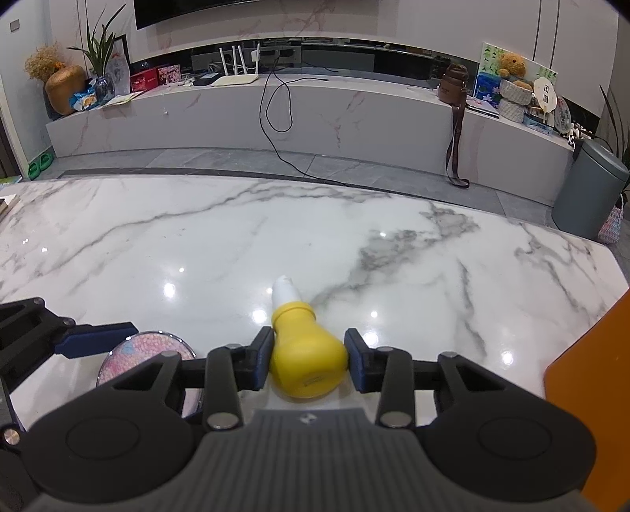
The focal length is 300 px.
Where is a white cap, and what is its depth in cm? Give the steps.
Location: (283, 292)
Opposite edges: (271, 295), (295, 286)
Span in pixels = sqrt((295 - 271)**2 + (295 - 286)**2) = 26 px
Actual span ~ 1.4 cm
Distance = focal length * actual span / span in pixels = 300 * 1.4 / 26 = 16.2 cm
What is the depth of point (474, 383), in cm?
7.1
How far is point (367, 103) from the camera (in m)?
0.927
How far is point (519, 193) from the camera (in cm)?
98.0
